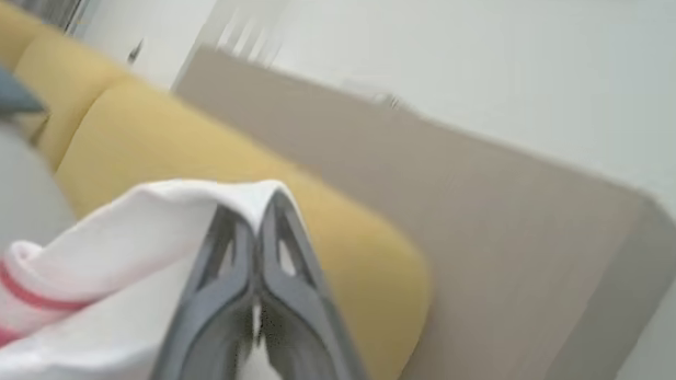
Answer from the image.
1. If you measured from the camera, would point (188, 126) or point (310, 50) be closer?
point (188, 126)
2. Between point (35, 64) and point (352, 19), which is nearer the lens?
point (352, 19)
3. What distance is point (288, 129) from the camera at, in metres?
1.37 m
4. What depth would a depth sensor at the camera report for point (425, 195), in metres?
1.04 m
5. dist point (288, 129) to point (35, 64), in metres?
1.45 m
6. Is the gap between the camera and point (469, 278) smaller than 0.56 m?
no
